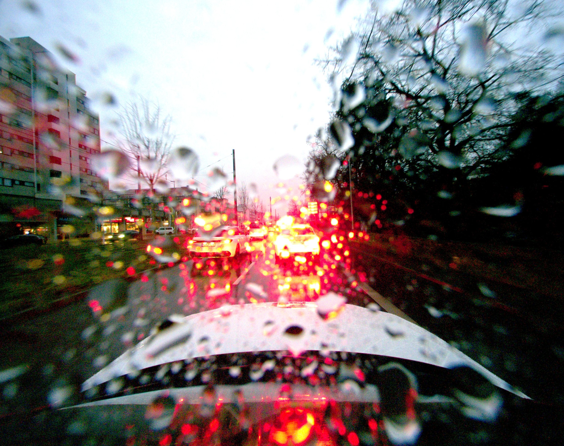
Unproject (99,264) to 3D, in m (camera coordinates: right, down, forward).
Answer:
(-7.07, 1.61, 8.02)

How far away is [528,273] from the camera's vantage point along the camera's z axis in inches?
160

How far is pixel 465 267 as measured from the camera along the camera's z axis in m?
5.50

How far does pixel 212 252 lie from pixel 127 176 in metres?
5.45

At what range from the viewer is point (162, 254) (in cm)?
963

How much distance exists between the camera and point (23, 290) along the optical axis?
15.8 feet

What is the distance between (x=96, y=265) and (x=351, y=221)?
60.0 ft

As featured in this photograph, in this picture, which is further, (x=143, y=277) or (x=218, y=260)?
(x=218, y=260)

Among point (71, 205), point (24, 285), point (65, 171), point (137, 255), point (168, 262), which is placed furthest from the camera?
point (65, 171)

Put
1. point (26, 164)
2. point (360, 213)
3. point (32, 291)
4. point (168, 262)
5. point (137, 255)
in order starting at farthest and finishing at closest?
point (26, 164) → point (360, 213) → point (137, 255) → point (168, 262) → point (32, 291)

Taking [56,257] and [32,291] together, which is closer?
[32,291]

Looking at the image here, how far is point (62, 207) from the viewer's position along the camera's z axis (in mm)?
34235

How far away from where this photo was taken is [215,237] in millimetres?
7891

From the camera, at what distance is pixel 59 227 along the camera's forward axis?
4137 centimetres

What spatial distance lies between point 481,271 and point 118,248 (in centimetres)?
1899

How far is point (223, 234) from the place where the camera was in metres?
7.99

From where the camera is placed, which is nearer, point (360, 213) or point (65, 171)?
point (360, 213)

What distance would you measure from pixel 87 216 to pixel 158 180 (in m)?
44.9

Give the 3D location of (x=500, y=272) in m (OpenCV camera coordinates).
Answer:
(4.69, 1.09, 4.62)

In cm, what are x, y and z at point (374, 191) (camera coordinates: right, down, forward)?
(504, -173, 1208)

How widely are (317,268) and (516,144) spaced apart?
6.16 m

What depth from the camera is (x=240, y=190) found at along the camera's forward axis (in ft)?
96.4

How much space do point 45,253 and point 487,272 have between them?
21.9 m
